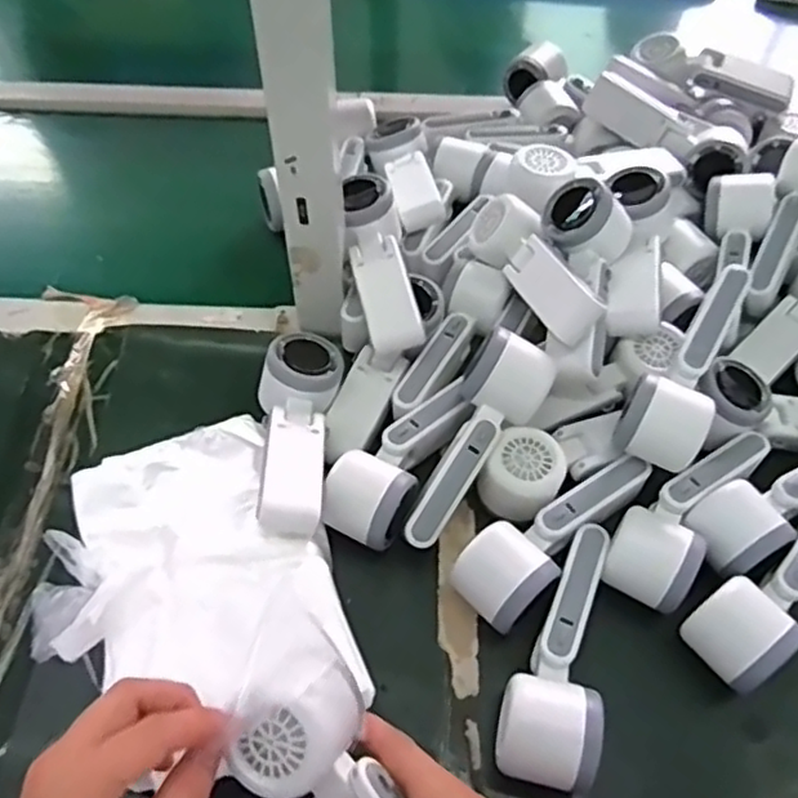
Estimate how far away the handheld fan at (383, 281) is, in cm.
58.9
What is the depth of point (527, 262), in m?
0.568
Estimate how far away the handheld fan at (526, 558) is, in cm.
51.5
